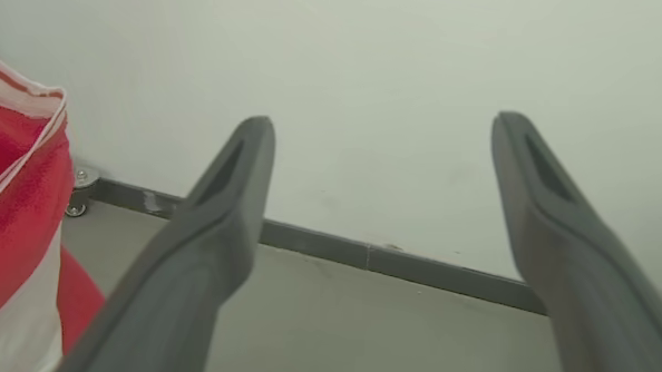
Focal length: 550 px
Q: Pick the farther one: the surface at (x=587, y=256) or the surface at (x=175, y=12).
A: The surface at (x=175, y=12).
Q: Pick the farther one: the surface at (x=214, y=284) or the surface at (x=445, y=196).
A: The surface at (x=445, y=196).
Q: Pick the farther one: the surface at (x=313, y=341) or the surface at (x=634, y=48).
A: The surface at (x=313, y=341).
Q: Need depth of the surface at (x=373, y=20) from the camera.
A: 0.652 m.
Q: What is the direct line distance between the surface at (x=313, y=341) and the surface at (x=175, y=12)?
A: 0.478 m.
